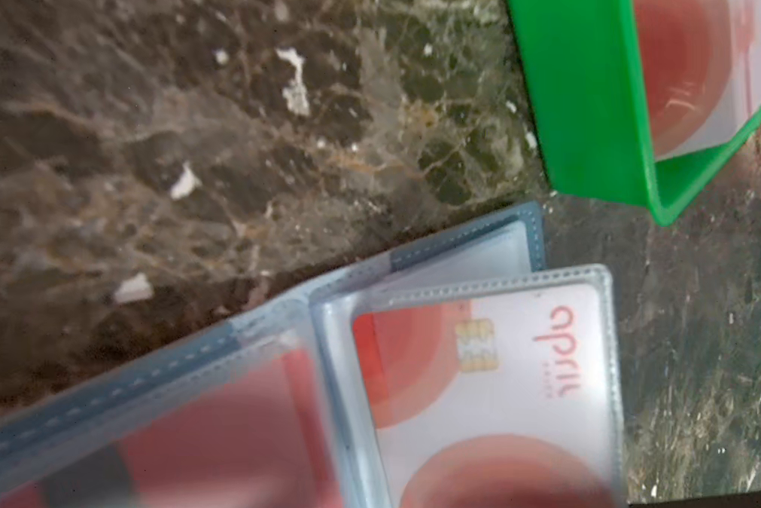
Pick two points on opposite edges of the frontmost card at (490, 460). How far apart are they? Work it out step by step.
Physical span ≈ 5.5 cm
Opposite edges: (384, 471), (620, 448)
Span in pixels = sqrt((620 - 384)^2 + (471 - 448)^2) = 237 px
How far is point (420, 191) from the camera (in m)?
0.130
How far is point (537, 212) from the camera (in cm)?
16.3
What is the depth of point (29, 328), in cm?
8.0
